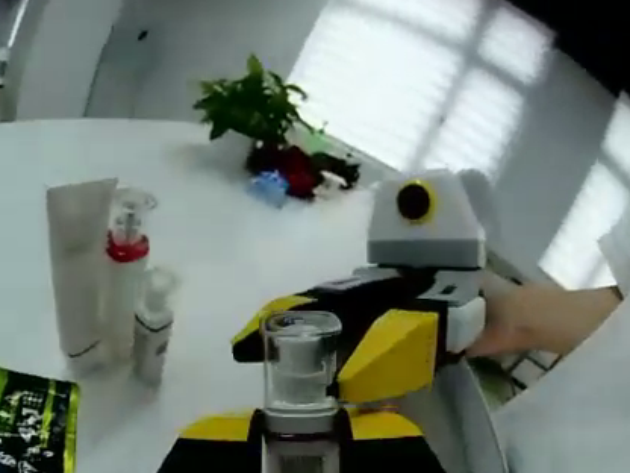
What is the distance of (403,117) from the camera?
211.1cm

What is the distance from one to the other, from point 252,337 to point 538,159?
8.025 feet

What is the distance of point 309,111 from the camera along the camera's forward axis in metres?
2.279

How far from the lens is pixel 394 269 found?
206mm

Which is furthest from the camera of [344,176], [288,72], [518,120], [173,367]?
[288,72]

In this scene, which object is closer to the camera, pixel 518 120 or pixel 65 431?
pixel 65 431

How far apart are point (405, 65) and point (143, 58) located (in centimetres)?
232.6

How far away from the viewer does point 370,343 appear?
0.101 meters

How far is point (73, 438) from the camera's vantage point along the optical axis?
0.537 ft

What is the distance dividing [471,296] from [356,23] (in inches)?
98.38

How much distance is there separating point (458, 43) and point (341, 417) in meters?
2.512

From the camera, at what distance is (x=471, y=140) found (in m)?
1.995

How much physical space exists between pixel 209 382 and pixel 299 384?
0.249 m

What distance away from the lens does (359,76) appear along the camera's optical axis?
2.118 m

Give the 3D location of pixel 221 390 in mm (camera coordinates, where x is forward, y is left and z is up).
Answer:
(294, 95, -158)

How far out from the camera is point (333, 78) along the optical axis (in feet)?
7.116

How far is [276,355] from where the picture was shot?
0.321ft

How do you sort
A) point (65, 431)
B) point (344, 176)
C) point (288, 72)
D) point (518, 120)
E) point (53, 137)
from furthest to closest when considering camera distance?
point (288, 72) → point (518, 120) → point (344, 176) → point (53, 137) → point (65, 431)

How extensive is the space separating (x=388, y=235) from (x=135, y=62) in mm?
3300

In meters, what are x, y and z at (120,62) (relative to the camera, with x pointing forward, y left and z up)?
(2.435, 1.879, 1.818)

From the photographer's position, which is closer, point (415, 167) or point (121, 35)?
point (415, 167)

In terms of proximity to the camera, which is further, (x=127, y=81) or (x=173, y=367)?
(x=127, y=81)

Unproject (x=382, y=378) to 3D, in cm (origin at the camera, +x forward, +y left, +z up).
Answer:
(9.2, -2.2, -4.4)
